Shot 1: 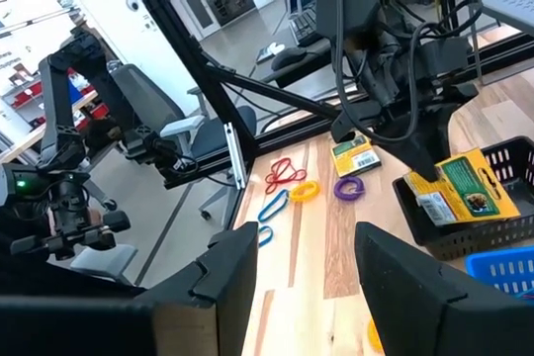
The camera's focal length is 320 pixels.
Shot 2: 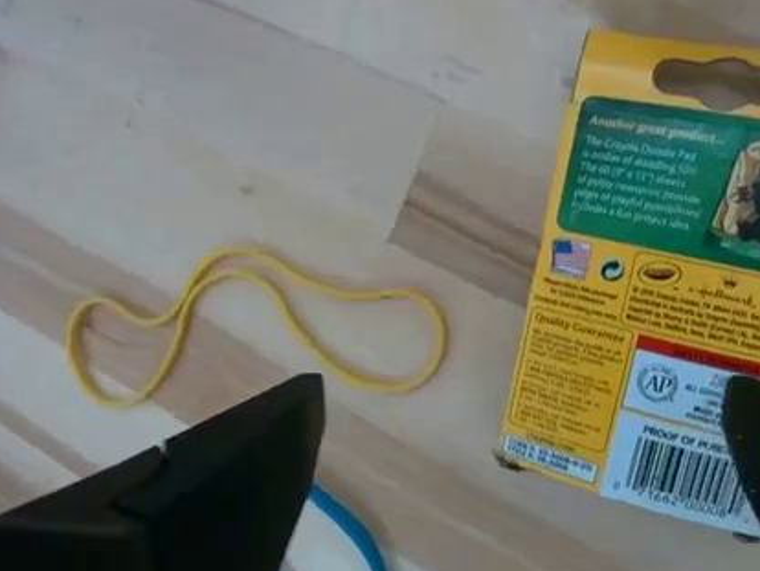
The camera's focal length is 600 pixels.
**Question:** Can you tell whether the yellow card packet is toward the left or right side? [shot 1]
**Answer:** right

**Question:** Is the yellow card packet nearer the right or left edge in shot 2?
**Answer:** right

